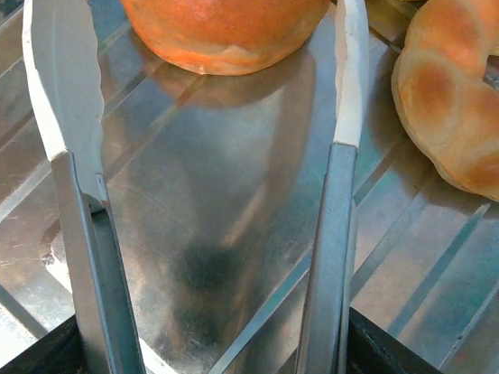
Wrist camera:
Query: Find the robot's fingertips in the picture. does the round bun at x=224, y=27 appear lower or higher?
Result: Higher.
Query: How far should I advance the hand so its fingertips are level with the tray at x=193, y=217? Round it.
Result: Approximately 6 cm.
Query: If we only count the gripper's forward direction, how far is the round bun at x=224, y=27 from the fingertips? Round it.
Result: Approximately 7 cm.
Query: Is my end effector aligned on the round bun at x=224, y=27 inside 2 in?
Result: No.
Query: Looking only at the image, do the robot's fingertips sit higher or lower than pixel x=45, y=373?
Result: Higher.
